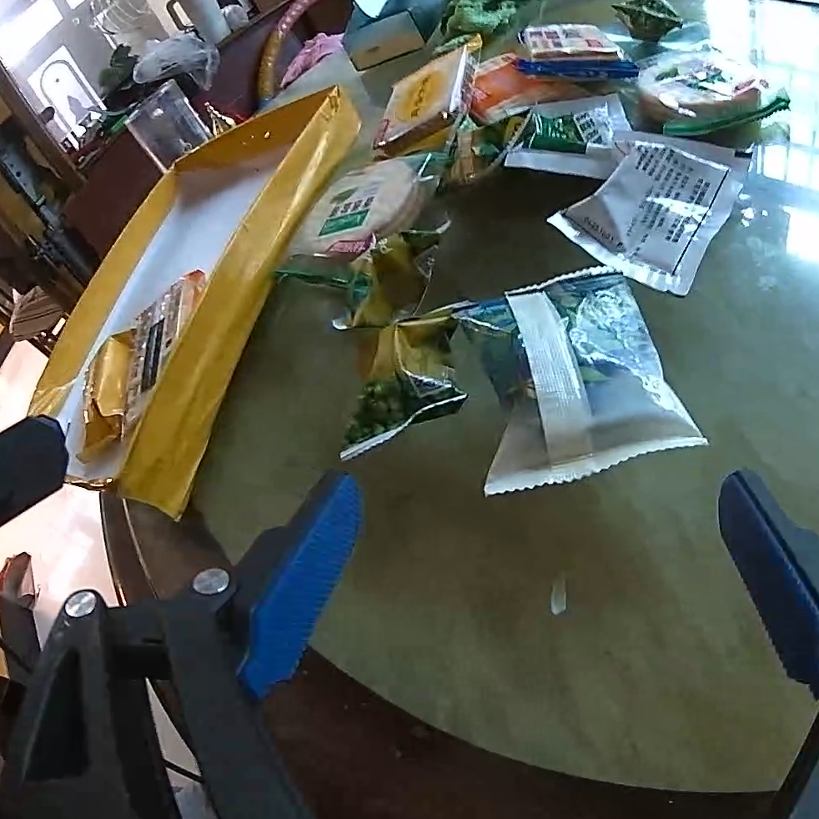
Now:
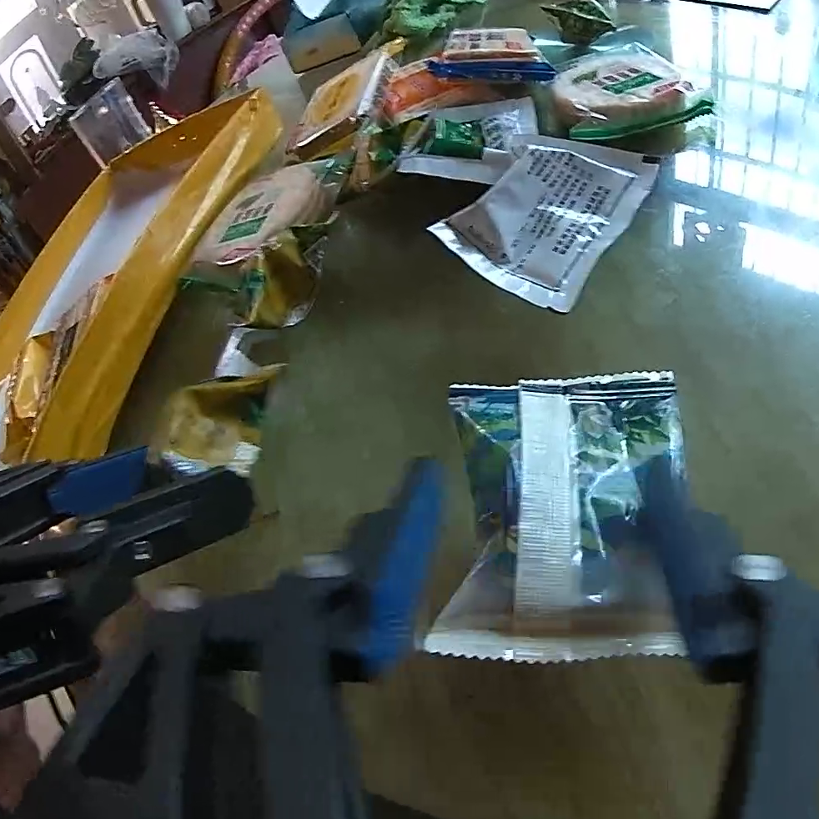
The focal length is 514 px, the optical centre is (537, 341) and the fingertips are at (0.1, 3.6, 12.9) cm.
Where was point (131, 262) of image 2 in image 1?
[225, 257]
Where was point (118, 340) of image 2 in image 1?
[218, 334]
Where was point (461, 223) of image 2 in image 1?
[577, 215]
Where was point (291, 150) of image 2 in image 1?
[378, 146]
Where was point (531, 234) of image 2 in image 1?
[643, 224]
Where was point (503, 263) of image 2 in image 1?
[619, 252]
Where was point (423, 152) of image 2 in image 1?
[527, 146]
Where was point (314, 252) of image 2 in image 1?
[426, 256]
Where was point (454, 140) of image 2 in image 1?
[552, 135]
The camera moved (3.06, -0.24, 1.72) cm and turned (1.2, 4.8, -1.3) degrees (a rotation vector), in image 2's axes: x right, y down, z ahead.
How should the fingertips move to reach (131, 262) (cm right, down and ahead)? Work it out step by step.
Same point in image 1: (225, 257)
Lens distortion: too large to triangulate
Depth: about 20.3 cm
Right of the camera: about -21.2 cm
Down from the camera: about -4.1 cm
Offset = (right, down, depth) - fingertips = (-21.2, -4.1, 20.3) - (0.1, 3.6, 12.9) = (-21.3, -7.7, 7.4) cm
Would the fingertips close on that exact spot? no
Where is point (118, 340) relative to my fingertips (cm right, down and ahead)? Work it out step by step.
Same point in image 1: (218, 334)
Lens distortion: too large to triangulate
Depth: about 19.4 cm
Right of the camera: about -21.0 cm
Down from the camera: about 0.0 cm
Offset = (right, down, depth) - fingertips = (-21.0, 0.0, 19.4) - (0.1, 3.6, 12.9) = (-21.1, -3.6, 6.5) cm
Would the fingertips close on that exact spot? no
